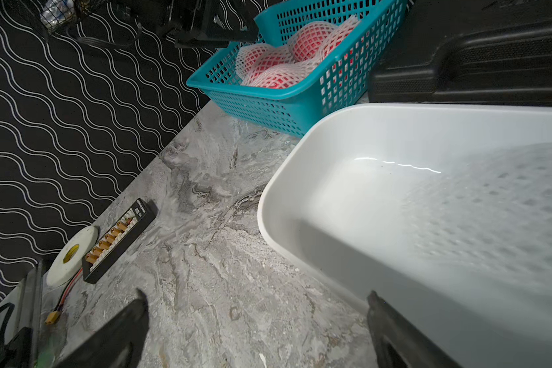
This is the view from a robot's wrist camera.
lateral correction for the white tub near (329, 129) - 2.9 inches to the right
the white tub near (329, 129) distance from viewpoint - 9.5 inches
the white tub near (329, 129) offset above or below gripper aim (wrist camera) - 1.2 inches up
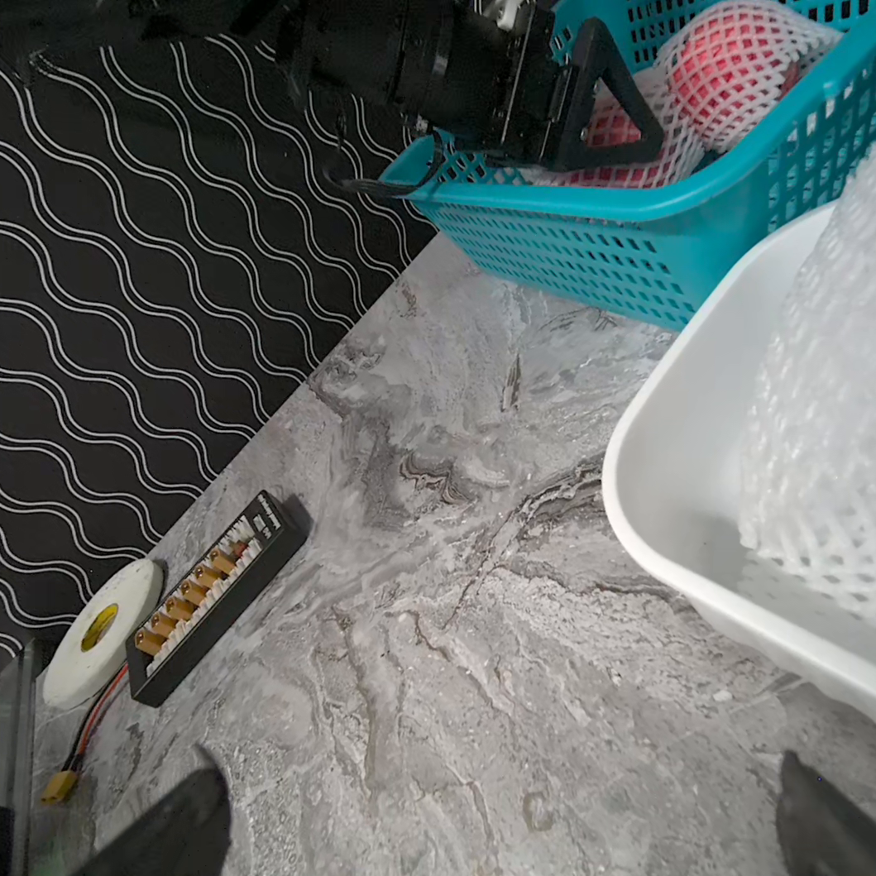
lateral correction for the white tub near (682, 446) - 2.5 inches to the right
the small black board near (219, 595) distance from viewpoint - 14.6 inches
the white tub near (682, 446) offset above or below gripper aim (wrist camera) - 0.4 inches up
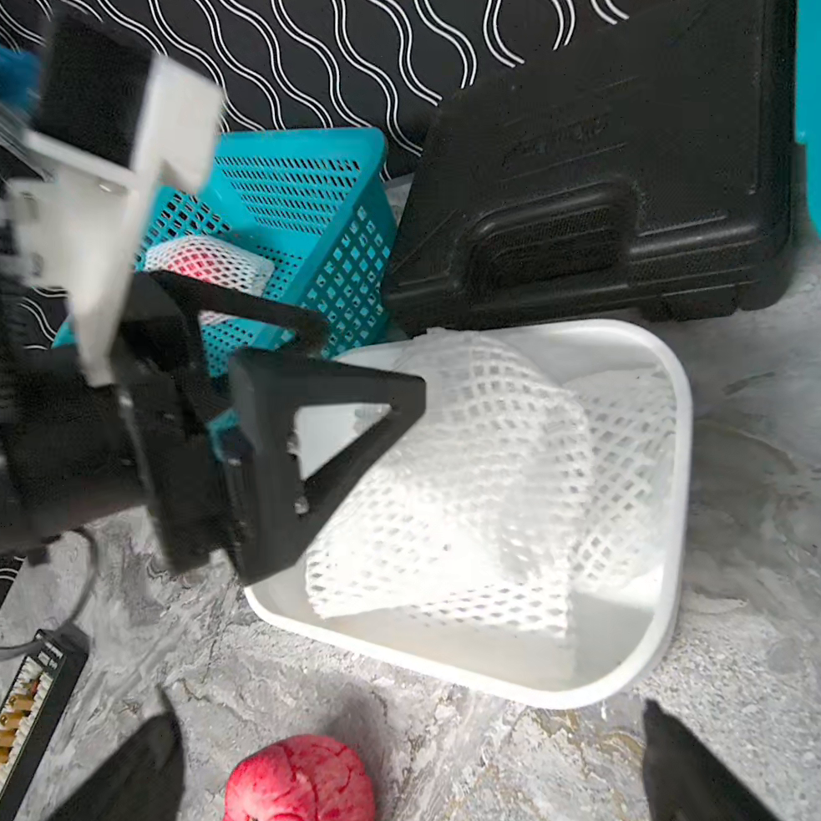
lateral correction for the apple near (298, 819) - 2.2 inches to the left
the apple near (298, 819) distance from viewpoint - 10.1 inches
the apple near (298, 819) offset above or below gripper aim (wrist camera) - 6.9 inches down
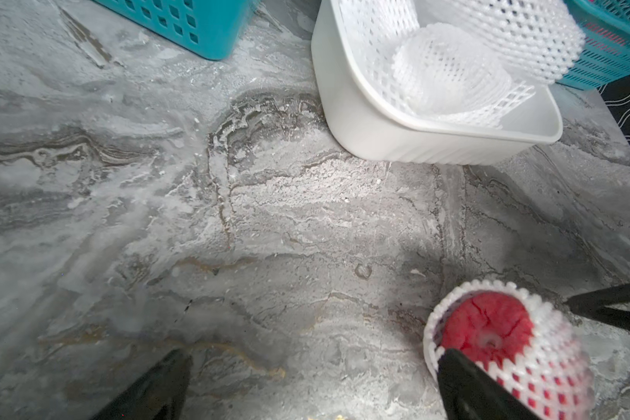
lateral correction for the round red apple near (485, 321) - 3.8 inches to the right
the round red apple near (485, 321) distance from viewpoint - 5.8 inches
